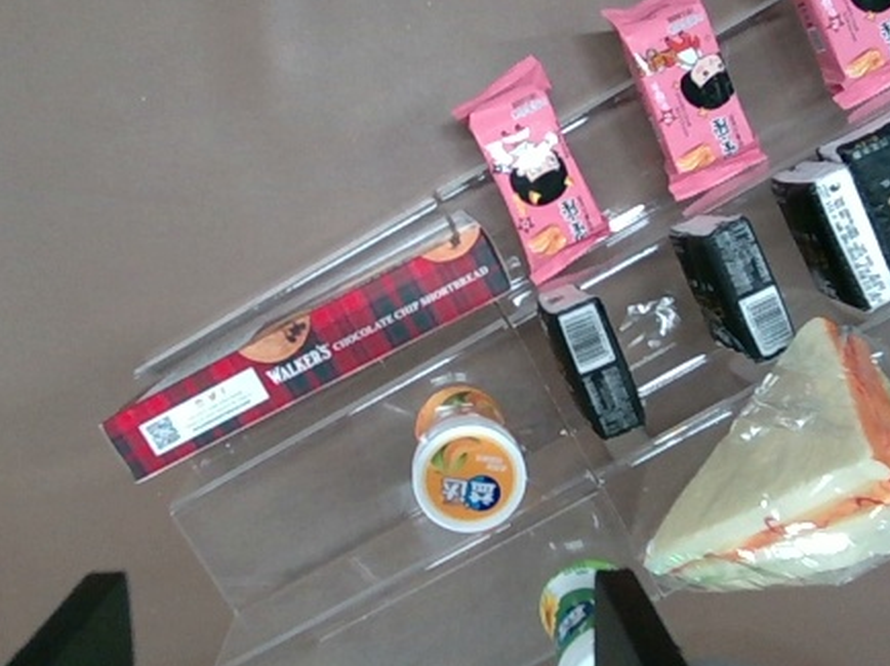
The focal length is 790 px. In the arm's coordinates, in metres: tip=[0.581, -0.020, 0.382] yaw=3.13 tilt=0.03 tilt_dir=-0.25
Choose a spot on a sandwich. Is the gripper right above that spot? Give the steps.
Sandwich: pixel (823, 484)
Going straight down, the gripper lands at: (417, 341)
Offset right in the picture: about 0.162 m
Offset up in the picture: about -0.038 m
Picture right, in the arm's axes = (cos(yaw), sin(yaw)) = (cos(3.13), sin(3.13)) = (-1.000, 0.012)
Picture up, in the arm's axes = (-sin(yaw), cos(yaw)) = (-0.012, -1.000)
Move = offset right * picture right + offset up * picture up = 0.162 * (-1.000, 0.012) + (-0.038) * (-0.012, -1.000) = (-0.162, 0.040) m
New position = tip + move = (0.581, -0.020) + (-0.162, 0.040) = (0.419, 0.020) m
Distance to move = sqrt((-0.162)^2 + 0.040^2) = 0.167 m
Lined up (within 0.02 m)? 0.167 >= 0.02, so no
